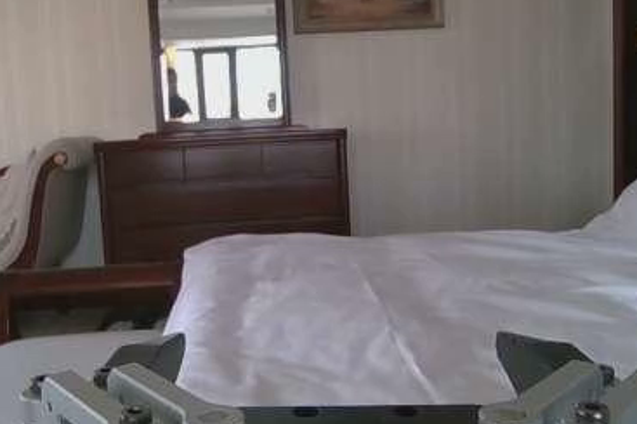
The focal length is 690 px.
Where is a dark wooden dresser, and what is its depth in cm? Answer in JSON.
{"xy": [176, 190], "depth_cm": 317.3}
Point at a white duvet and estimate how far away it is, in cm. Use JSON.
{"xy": [288, 318], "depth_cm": 105.3}
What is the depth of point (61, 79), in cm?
353.1
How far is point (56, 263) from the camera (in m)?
3.180
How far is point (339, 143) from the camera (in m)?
3.217
